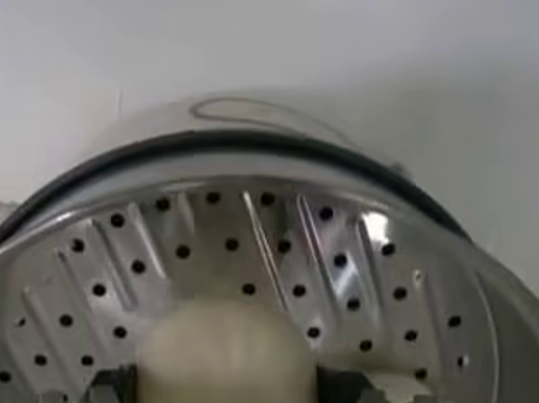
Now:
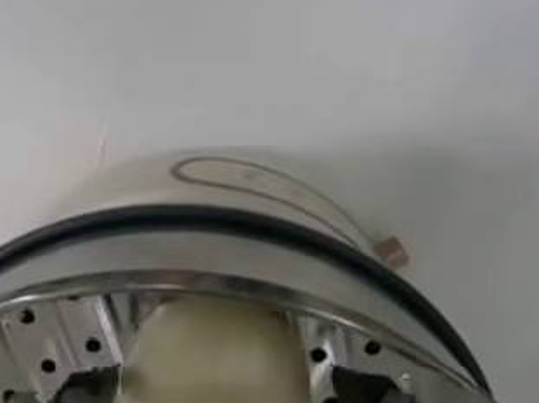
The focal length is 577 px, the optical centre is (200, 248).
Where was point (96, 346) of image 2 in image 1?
[140, 268]
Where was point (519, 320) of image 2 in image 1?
[517, 235]
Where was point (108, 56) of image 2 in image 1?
[120, 10]
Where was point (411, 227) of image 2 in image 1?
[413, 154]
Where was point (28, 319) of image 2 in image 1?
[78, 247]
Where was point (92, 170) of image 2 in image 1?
[112, 121]
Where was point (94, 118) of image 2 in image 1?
[111, 71]
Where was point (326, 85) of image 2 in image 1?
[326, 23]
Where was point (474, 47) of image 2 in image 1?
out of view
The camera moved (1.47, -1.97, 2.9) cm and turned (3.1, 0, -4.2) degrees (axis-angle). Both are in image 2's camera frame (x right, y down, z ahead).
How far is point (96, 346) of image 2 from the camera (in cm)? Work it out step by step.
Match in image 1: (140, 268)
Lens distortion: small
With the camera's turn undone = (140, 268) rotated by (-3.1, 0, 4.2) degrees = (137, 295)
Parallax in y = 295 - 346 = -51 px
Pixels from centre = 295 - 248 = 47 px
Depth = (focal length * move down - pixels from centre * move ahead) / parallax = (577 * (-1.97) - 47 * 2.9) / (-51) = (-1136.69 - 136.3) / (-51) = -1272.99 / (-51) = 25.0 cm
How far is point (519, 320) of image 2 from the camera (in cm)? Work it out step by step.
Match in image 1: (517, 235)
Lens distortion: small
With the camera's turn undone = (517, 235) rotated by (-3.1, 0, 4.2) degrees = (516, 289)
Parallax in y = 289 - 320 = -31 px
Pixels from centre = 289 - 248 = 41 px
Depth = (focal length * move down - pixels from centre * move ahead) / parallax = (577 * (-1.97) - 41 * 2.9) / (-31) = (-1136.69 - 118.9) / (-31) = -1255.59 / (-31) = 40.5 cm
